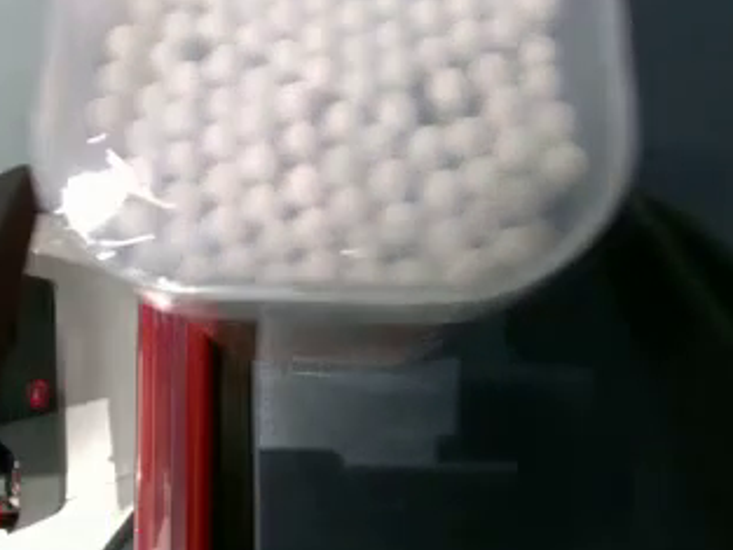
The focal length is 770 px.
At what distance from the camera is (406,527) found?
0.148 metres

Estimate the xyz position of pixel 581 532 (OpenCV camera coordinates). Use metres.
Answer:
(0.038, 0.047, 0.150)

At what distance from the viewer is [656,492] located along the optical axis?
152mm

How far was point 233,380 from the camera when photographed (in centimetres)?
15.7

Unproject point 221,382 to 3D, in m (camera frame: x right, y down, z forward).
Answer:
(-0.030, 0.022, 0.156)

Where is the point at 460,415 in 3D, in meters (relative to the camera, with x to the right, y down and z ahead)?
(0.017, 0.027, 0.153)

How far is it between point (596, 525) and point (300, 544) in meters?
0.054

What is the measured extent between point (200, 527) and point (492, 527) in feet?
0.179

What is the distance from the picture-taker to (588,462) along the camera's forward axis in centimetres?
15.2

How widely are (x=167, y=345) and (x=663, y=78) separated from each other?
11.8 centimetres

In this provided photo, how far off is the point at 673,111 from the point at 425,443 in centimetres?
8.6

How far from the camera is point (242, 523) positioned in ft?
0.499

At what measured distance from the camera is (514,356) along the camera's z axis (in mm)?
155

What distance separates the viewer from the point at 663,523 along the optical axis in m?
0.151

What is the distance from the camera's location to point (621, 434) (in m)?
0.154

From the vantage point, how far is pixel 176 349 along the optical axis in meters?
0.154
